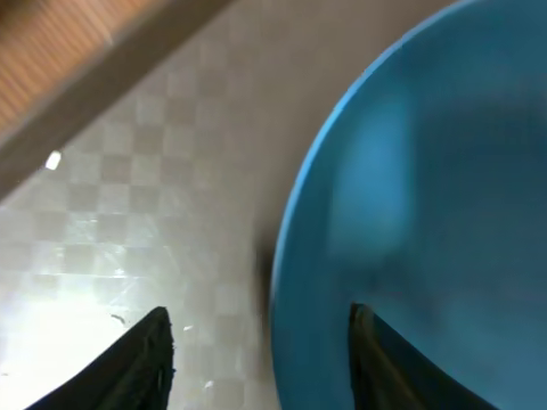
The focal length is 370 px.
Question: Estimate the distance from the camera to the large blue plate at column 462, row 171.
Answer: 5.9 inches

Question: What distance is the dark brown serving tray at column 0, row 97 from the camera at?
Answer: 5.8 inches

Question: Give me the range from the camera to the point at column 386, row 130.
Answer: 5.5 inches

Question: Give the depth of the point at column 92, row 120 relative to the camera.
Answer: 5.8 inches

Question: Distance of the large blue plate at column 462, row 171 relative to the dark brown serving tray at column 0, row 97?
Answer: 7.6 inches

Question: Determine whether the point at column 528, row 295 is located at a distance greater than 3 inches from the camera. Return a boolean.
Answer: True

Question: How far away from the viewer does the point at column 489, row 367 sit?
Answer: 5.8 inches

